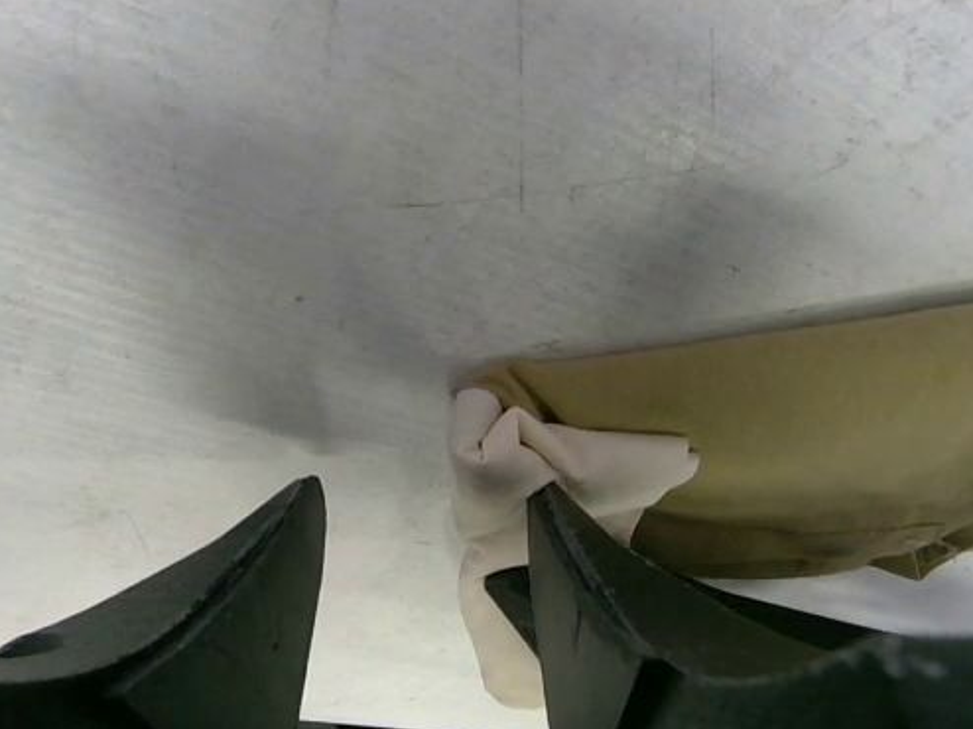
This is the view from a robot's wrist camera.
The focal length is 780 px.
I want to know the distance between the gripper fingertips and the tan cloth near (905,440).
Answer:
The gap between the jaw tips and the tan cloth near (905,440) is about 10.1 centimeters.
